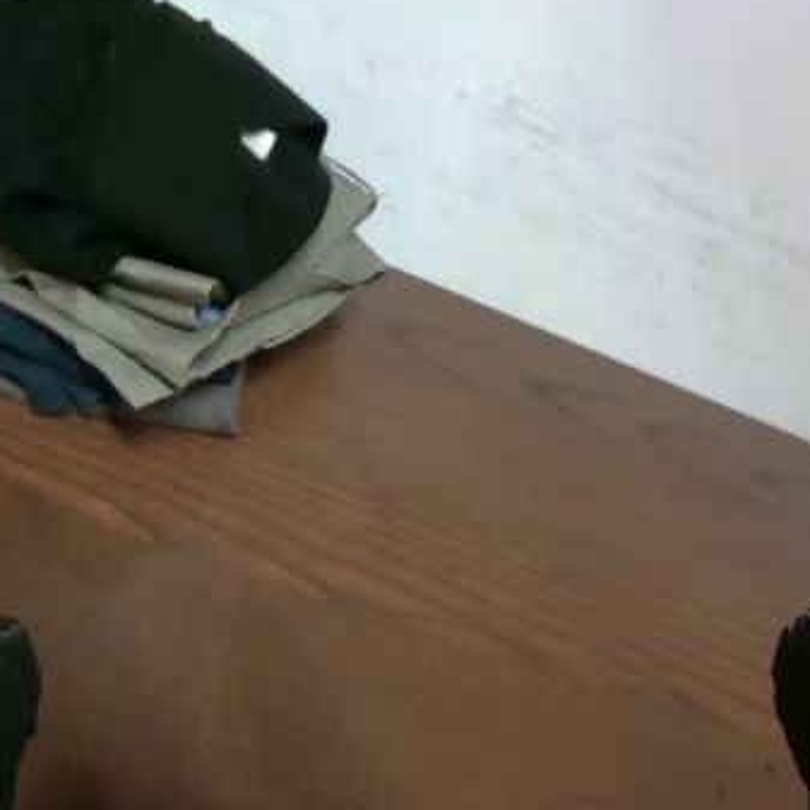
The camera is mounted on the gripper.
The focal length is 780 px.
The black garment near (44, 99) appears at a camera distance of 0.33 m.
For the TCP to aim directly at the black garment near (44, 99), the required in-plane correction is 0.15 m to the left and 0.03 m up.
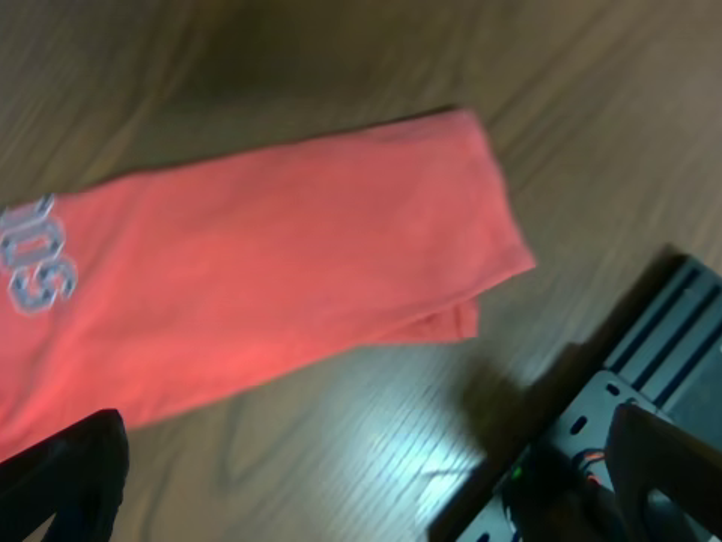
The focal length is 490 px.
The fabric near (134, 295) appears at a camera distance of 0.39 m.
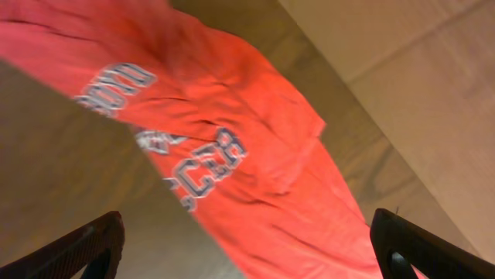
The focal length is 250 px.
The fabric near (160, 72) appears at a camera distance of 0.32 m.
